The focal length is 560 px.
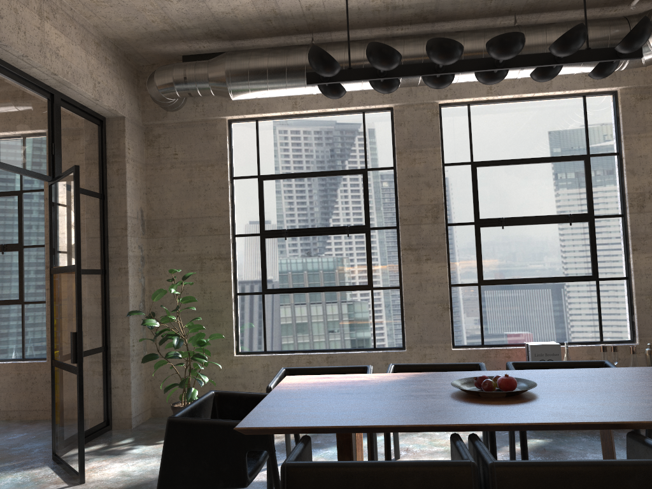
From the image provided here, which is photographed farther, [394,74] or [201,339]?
[201,339]

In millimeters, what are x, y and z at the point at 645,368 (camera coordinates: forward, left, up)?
(3456, -1955, -762)

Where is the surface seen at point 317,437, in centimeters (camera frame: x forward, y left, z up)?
(496, 8, -170)

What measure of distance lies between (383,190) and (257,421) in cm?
372

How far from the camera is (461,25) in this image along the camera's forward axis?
5497mm

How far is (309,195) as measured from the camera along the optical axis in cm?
600

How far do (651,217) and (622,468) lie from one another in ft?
14.3

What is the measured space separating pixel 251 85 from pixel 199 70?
532 millimetres

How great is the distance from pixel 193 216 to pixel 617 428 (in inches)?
184

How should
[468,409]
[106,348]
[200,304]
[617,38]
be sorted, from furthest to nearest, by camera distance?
1. [200,304]
2. [106,348]
3. [617,38]
4. [468,409]

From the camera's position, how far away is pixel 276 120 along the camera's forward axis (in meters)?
6.08

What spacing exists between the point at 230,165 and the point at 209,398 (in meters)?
3.26

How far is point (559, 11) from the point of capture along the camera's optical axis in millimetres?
5302

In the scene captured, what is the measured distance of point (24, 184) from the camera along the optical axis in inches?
250

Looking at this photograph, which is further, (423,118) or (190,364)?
(423,118)

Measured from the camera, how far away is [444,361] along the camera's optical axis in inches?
224

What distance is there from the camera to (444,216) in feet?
18.9

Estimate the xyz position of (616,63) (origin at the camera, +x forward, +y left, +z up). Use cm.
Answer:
(315, -162, 101)

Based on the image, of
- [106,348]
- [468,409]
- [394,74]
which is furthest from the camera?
[106,348]

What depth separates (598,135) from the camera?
5.71 meters

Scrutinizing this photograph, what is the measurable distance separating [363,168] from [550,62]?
9.88ft

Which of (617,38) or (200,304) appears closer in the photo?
(617,38)

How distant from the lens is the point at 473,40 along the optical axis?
16.7 feet
